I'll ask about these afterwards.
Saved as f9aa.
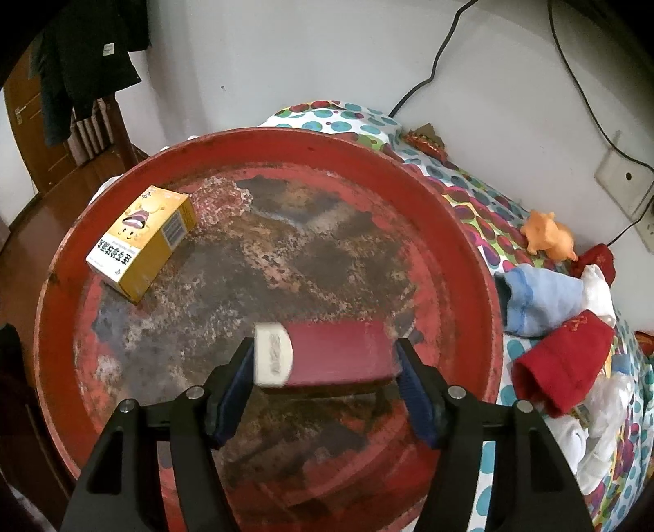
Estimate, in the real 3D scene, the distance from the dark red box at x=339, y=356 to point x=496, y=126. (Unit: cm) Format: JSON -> {"result_cm": 33.3}
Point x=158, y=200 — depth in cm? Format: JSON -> {"result_cm": 15.8}
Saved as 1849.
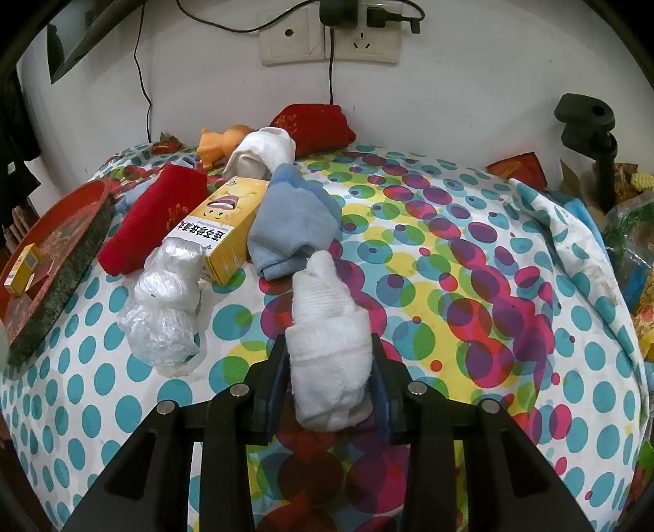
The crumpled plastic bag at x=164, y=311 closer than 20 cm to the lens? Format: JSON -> {"result": true}
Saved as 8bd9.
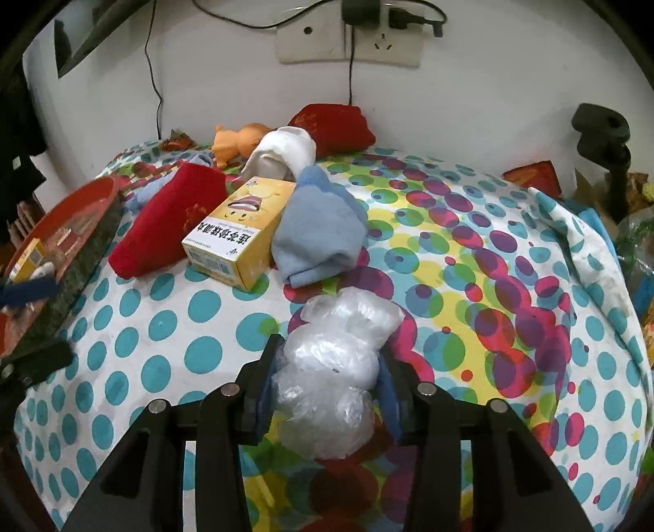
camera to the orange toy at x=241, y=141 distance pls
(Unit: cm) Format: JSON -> {"result_cm": 24.7}
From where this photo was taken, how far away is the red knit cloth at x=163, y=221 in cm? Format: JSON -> {"result_cm": 14.1}
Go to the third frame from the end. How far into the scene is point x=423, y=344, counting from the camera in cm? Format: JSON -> {"result_cm": 15.0}
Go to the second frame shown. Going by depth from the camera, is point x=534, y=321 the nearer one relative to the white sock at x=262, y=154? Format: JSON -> {"result": true}
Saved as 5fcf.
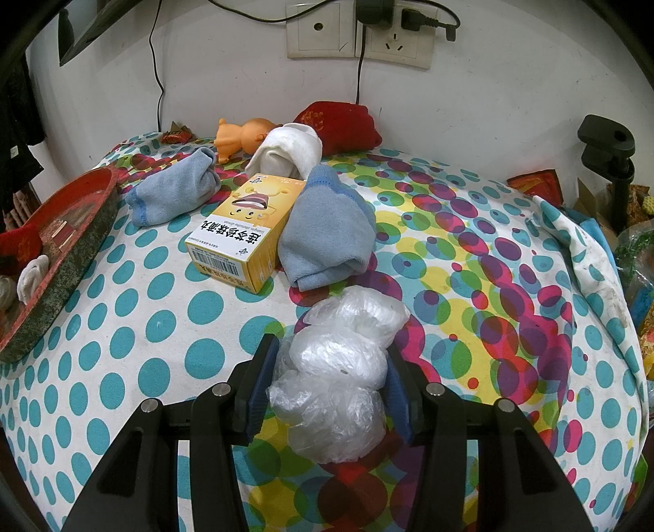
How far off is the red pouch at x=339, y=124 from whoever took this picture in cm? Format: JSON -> {"result_cm": 23.1}
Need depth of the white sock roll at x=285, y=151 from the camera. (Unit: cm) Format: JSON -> {"result_cm": 17.4}
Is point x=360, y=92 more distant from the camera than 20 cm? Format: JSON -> {"result": true}
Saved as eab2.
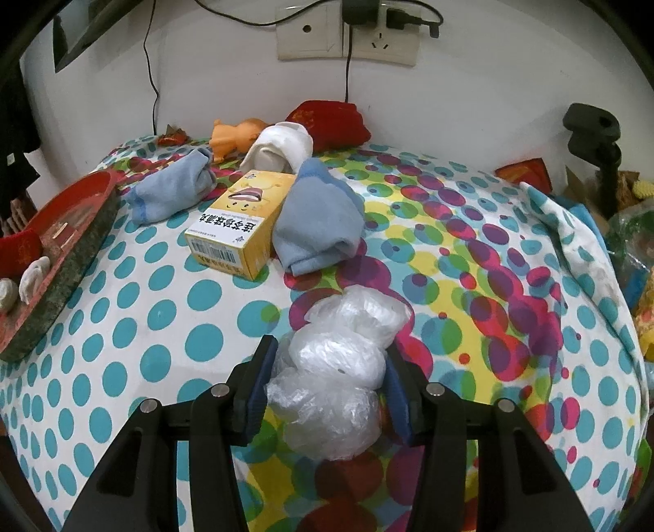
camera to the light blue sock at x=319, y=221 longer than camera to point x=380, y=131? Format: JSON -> {"result": false}
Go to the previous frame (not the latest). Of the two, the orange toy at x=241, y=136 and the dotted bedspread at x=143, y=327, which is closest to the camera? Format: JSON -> {"result": "dotted bedspread"}
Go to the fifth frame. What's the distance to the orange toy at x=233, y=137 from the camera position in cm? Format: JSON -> {"result_cm": 24.8}
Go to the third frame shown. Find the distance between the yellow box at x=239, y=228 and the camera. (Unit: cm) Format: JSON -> {"result_cm": 14.8}
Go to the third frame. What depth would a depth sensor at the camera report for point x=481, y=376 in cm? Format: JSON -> {"result_cm": 11.1}
